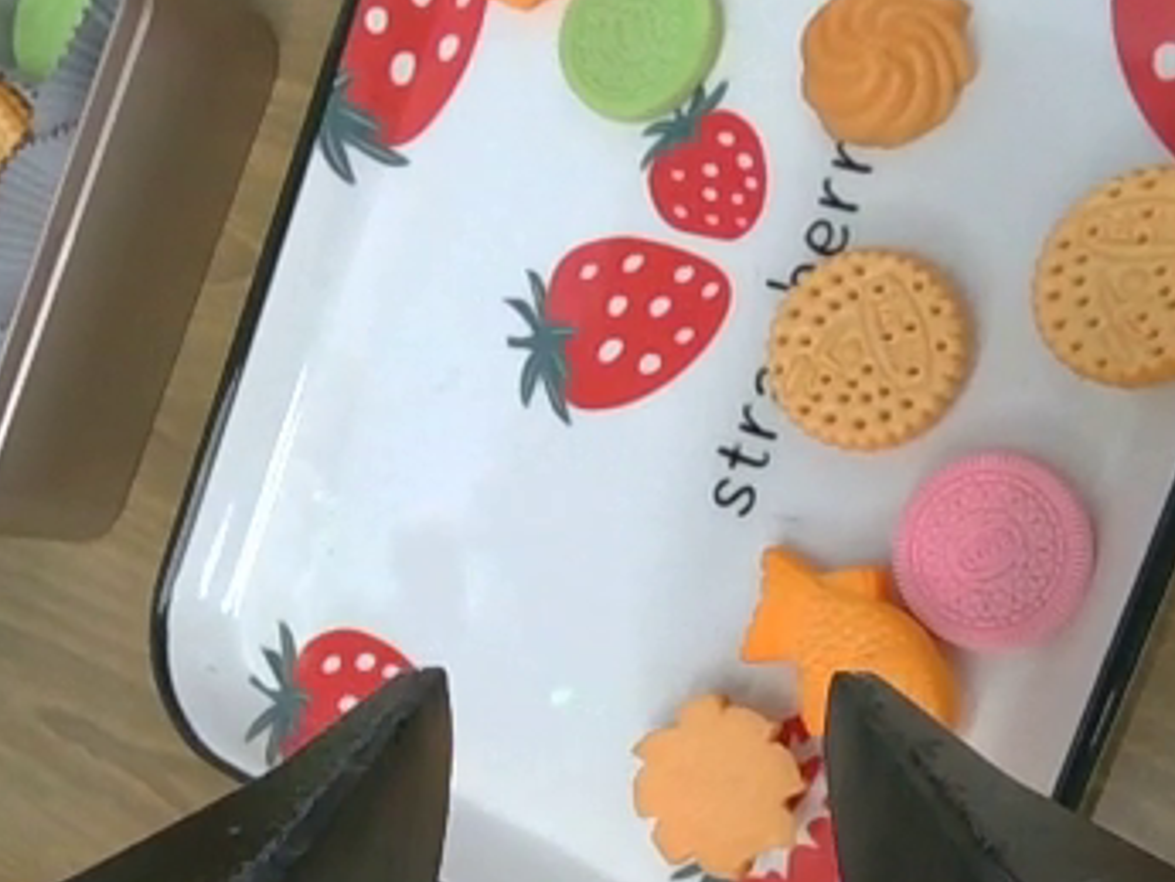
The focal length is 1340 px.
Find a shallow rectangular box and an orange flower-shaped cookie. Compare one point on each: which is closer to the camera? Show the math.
Shallow rectangular box: pixel (185, 83), depth: about 38.5 cm
Orange flower-shaped cookie: pixel (723, 784), depth: about 31.4 cm
Compare the depths: 31.4 < 38.5
Closer: orange flower-shaped cookie
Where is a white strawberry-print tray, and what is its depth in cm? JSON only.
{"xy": [403, 502], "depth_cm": 37.7}
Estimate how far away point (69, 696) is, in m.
0.44
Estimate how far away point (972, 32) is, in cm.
31.2
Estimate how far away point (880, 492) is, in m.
0.32
